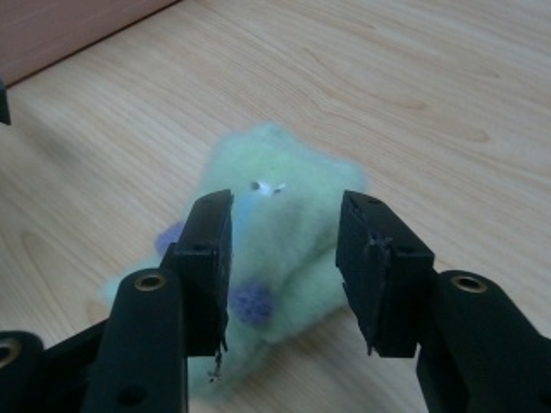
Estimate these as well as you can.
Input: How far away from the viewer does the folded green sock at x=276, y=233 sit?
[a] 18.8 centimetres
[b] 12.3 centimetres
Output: [b] 12.3 centimetres
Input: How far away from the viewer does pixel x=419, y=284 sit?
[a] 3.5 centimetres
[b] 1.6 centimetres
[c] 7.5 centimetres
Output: [c] 7.5 centimetres
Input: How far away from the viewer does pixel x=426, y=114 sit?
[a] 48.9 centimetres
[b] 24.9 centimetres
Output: [b] 24.9 centimetres
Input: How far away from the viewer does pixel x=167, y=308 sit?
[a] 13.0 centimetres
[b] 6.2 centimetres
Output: [b] 6.2 centimetres
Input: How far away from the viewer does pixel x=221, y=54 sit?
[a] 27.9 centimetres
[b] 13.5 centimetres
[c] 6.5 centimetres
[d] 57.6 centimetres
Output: [a] 27.9 centimetres
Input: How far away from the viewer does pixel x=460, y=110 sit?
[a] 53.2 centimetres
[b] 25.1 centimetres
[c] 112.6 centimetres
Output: [b] 25.1 centimetres
